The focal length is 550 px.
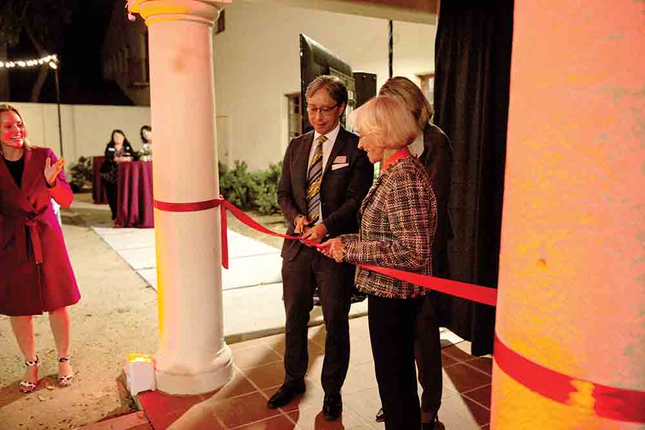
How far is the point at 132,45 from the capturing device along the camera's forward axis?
71.2 feet

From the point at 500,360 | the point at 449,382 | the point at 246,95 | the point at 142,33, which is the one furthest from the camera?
the point at 142,33

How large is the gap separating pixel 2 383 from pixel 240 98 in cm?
1017

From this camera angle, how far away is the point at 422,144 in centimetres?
299

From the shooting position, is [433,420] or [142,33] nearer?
[433,420]

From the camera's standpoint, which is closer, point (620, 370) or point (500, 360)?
point (620, 370)

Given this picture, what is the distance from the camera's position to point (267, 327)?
4.46 meters

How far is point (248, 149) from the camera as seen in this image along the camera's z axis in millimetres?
12828

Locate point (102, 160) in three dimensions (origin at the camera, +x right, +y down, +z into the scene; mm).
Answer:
(-5576, -1388, 13930)

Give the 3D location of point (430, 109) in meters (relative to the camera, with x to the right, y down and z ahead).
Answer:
(0.48, -0.47, 2.47)

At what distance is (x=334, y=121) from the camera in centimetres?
300

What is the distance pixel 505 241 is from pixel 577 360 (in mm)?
228

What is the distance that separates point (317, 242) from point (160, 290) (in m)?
1.12

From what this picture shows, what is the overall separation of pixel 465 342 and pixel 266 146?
8.63 m

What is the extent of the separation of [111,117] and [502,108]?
653 inches

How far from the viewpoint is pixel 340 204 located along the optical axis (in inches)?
120

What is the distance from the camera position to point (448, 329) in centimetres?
423

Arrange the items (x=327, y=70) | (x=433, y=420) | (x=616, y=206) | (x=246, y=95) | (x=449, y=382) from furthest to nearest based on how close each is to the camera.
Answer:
(x=246, y=95) → (x=327, y=70) → (x=449, y=382) → (x=433, y=420) → (x=616, y=206)

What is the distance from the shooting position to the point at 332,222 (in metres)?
2.95

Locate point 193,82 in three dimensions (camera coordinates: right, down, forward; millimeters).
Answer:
(-727, -750, 3107)

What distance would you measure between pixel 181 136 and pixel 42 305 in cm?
135

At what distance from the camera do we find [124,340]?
4418 millimetres
